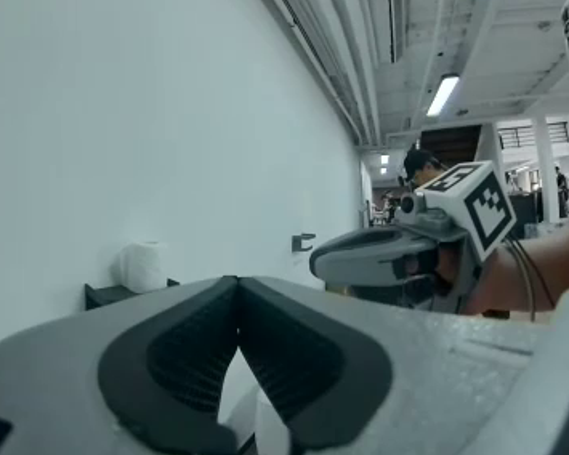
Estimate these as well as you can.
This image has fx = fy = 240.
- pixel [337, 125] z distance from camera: 273cm
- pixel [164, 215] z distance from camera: 57cm
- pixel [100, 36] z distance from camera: 31cm
